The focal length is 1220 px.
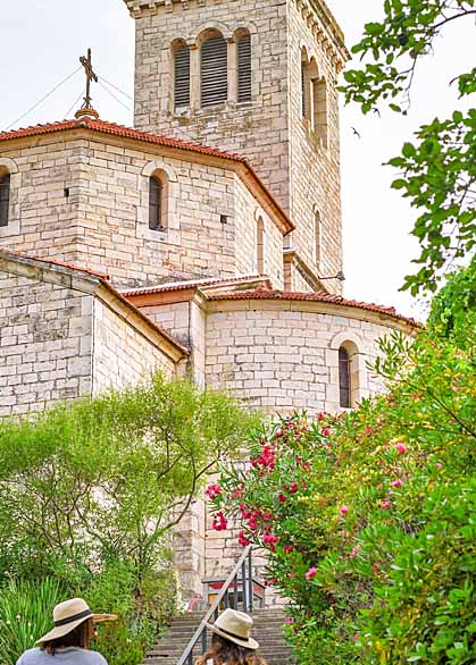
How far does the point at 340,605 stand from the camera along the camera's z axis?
950cm

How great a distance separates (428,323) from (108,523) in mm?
6399

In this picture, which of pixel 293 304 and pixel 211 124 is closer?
pixel 293 304

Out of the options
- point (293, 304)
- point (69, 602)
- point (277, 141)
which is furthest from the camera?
point (277, 141)

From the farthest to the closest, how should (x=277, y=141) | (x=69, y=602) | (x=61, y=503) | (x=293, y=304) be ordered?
(x=277, y=141), (x=293, y=304), (x=61, y=503), (x=69, y=602)

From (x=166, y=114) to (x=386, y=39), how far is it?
1102 inches

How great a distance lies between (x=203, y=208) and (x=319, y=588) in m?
15.8

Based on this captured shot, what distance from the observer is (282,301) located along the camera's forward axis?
74.7 feet

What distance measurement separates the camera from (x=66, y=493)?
15960 mm

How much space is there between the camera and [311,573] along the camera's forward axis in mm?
10185

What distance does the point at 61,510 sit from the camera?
52.6 feet

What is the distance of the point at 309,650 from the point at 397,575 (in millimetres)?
4953

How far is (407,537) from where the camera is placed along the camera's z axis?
5.94m

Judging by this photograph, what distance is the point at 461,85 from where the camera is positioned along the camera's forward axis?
5.62 m

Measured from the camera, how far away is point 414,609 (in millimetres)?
5610

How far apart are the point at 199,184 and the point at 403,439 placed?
16778mm

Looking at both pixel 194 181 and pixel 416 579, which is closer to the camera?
pixel 416 579

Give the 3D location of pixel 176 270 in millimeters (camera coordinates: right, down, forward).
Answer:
(-1249, -1260, 24825)

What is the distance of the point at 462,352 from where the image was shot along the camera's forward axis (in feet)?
32.8

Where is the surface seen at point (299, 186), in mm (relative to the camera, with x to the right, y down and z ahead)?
(1625, -3866, 32316)

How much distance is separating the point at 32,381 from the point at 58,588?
171 inches

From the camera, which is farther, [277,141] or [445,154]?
[277,141]

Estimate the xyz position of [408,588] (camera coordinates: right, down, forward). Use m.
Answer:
(0.79, 1.18, 5.63)
